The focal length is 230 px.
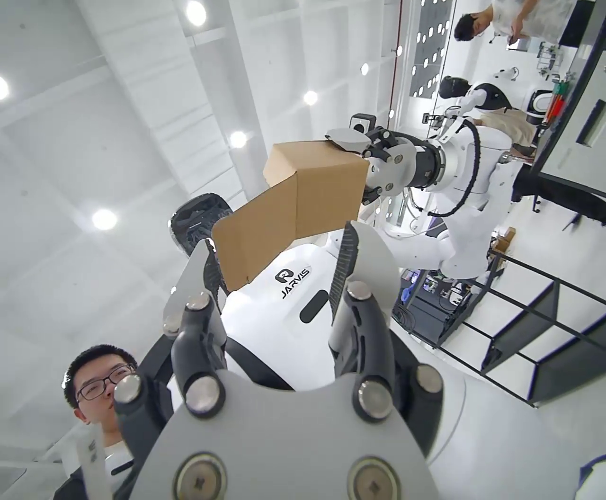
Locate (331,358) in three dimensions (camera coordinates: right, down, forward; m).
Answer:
(0.054, 0.180, 0.362)

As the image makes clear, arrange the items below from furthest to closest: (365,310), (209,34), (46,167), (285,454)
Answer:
(209,34) > (46,167) > (365,310) > (285,454)

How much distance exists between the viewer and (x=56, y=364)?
328.7 centimetres

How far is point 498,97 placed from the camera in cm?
169.2

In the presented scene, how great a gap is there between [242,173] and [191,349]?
4.734 m

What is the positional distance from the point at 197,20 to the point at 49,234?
3.365 meters

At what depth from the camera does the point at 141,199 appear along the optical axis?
3.345m

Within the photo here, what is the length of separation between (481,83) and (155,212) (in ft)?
13.968

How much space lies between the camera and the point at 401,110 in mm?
6378

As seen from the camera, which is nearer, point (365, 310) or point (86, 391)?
point (365, 310)

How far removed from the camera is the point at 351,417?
2.16 inches

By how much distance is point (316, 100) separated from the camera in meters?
4.686

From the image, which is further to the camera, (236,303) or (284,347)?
(236,303)

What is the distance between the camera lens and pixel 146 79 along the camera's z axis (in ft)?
8.919

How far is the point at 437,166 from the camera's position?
0.958ft

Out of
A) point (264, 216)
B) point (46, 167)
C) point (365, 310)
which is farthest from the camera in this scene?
point (46, 167)

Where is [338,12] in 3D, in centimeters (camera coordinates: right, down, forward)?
(79.9, -446.3, 406.8)

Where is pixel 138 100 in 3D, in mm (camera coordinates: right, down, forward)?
(-2016, -1845, 2765)

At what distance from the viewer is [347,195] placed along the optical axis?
0.239 metres

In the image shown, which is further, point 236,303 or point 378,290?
point 236,303

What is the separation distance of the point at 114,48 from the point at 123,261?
9.193ft

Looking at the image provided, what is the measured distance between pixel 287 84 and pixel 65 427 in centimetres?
735.2

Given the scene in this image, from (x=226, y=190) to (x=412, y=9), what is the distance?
5.991 metres
